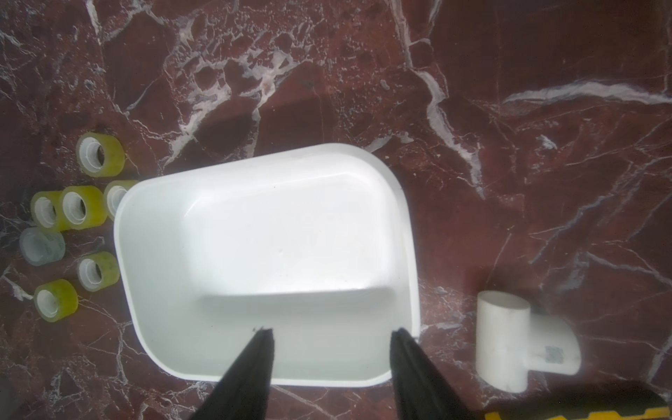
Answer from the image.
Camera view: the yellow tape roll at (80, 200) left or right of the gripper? left
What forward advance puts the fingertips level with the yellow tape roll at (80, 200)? approx. 199 millimeters
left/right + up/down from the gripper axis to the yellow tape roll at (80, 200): 311 millimeters to the left, 36 millimeters down
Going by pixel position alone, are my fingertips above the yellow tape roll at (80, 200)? no
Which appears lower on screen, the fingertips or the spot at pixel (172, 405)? the spot at pixel (172, 405)
